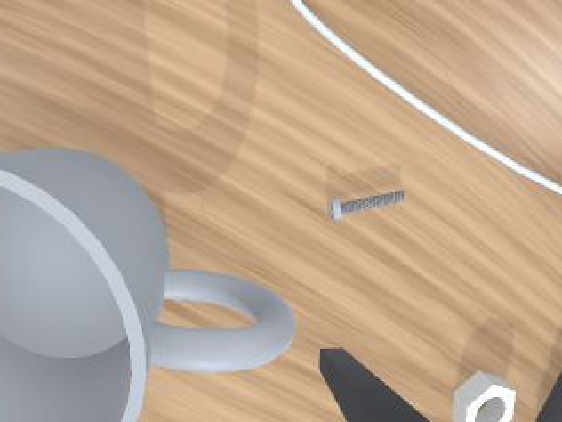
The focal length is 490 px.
What distance separates the bolt at pixel (363, 203) from the nut at pixel (489, 413)? Give it in millimeters. Digits only. 118
What distance separates the nut at pixel (489, 413) from the camera? Give it in millimeters. Digits only. 197
What's the camera depth reading for the surface at (230, 178)? Give it in millimeters. Digits only. 168
The bolt at pixel (363, 203) closer than 300 millimetres to the lens? Yes or no? Yes
Which is the more distant of the surface at (486, 139) and the mug at pixel (24, 312)? surface at (486, 139)
